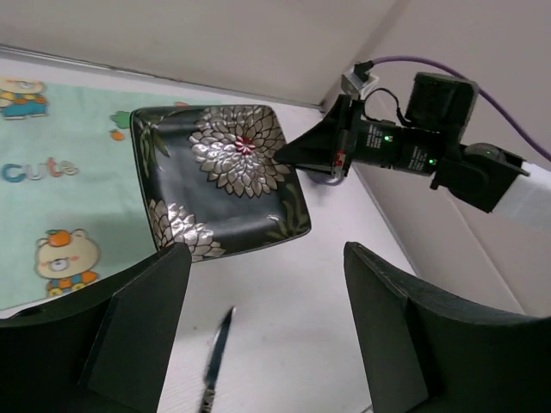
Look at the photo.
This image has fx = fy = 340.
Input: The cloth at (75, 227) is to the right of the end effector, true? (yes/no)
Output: no
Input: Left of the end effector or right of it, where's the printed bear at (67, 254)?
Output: left
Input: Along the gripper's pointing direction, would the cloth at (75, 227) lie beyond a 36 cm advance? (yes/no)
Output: no
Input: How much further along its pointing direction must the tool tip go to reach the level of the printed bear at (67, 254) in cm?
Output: 14.2 cm
